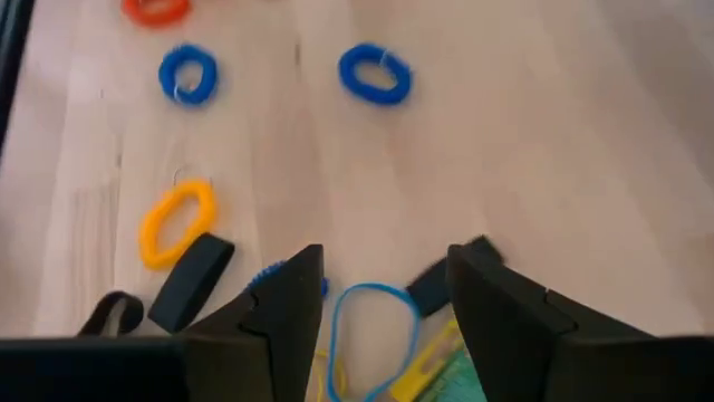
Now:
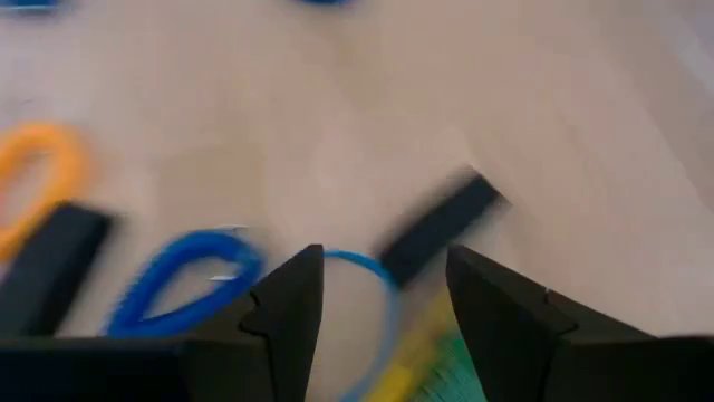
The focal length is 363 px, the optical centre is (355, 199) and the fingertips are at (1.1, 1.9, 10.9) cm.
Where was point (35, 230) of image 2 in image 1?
[184, 251]
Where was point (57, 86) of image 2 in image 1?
[205, 156]
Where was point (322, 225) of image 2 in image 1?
[372, 265]
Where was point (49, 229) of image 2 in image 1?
[195, 251]
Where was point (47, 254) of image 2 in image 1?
[193, 267]
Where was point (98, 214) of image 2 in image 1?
[227, 244]
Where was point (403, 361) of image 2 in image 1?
[421, 368]
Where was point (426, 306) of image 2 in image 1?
[440, 328]
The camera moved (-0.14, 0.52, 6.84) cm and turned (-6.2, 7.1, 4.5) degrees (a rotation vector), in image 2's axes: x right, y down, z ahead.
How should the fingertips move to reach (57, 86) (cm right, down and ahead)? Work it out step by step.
Same point in image 1: (205, 156)
Lens distortion: small
Corrected for the turn = (205, 156) rotated by (6.2, -7.1, -4.5) degrees = (141, 126)
Disparity in x = 141 - 57 = 84 px
Pixels from centre = 141 - 355 = -214 px
Depth = (focal length * move right - pixels from centre * move ahead) / disparity = (363 * (-0.14) - (-214) * 6.84) / 84 = (-50.82 - (-1463.76)) / 84 = 1412.94 / 84 = 16.8 cm
Right of the camera: about -14.0 cm
Down from the camera: about -5.3 cm
From the fingertips = (right, down, depth) - fingertips = (-14.0, -5.3, 16.8) - (1.1, 1.9, 10.9) = (-15.1, -7.2, 5.9) cm
Would the fingertips close on that exact spot? no
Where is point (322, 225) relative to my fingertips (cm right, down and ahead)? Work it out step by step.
Same point in image 1: (372, 265)
Lens distortion: small
Corrected for the turn = (372, 265) rotated by (6.2, -7.1, -4.5) degrees = (331, 225)
Disparity in x = 331 - 322 = 9 px, too small to triangulate
Estimated depth: about 15.4 cm
Right of the camera = (x - centre x) * depth / focal length = (322 - 355) * 15.4 / 363 = -1.4 cm
Down from the camera = (y - centre y) * depth / focal length = (225 - 199) * 15.4 / 363 = 1.1 cm
From the fingertips = (right, down, depth) - fingertips = (-1.4, 1.1, 15.4) - (1.1, 1.9, 10.9) = (-2.5, -0.8, 4.5) cm
Would the fingertips close on that exact spot? no
